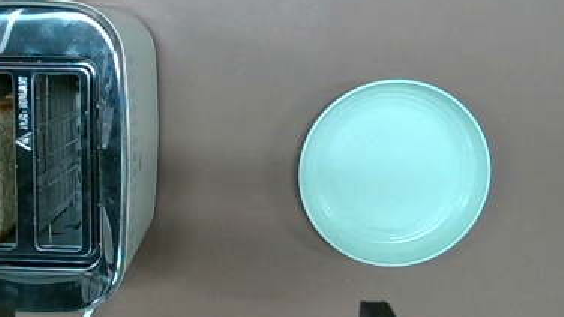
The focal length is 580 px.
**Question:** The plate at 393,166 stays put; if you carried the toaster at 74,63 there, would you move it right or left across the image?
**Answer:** right

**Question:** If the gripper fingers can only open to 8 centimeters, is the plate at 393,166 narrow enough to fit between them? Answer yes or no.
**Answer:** no

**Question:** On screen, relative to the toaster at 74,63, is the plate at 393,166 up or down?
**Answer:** down

